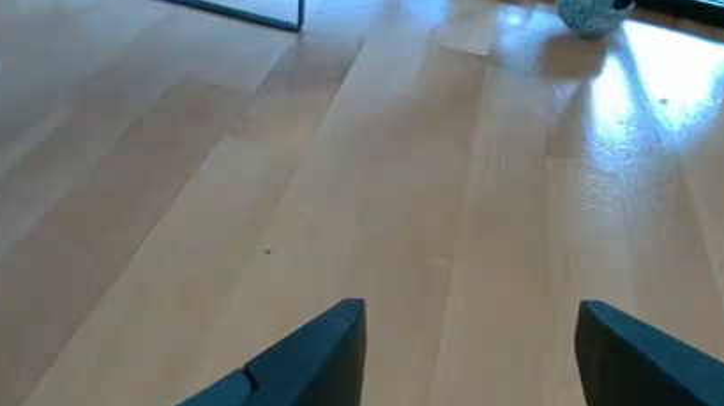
(1) Find the distance between the point at (173, 52) and the camera. (Unit: inches) Spell it out.
Solution: Sixteen inches
(2) Find the distance between the point at (601, 383) and the camera. (Unit: inches) Spell it out.
Solution: Three inches
(3) Find the distance between the point at (205, 55) and the camera. (Unit: inches) Spell it out.
Solution: Sixteen inches
(4) Find the distance between the point at (509, 149) and the camera. (Unit: inches) Spell it out.
Solution: Fourteen inches
(5) Find the distance between the point at (364, 398) and the camera. (Unit: inches) Spell it out.
Solution: Nine inches
(6) Find the distance between the point at (182, 0) and the camera. (Unit: inches) Spell it out.
Solution: Eighteen inches
(7) How far is the point at (599, 60) from me, looking through this camera? (Unit: inches) Spell it out.
Solution: Nineteen inches
(8) Using depth, how far is the point at (364, 398) from the point at (599, 60)? (Unit: inches) Spell it out.
Solution: Fifteen inches
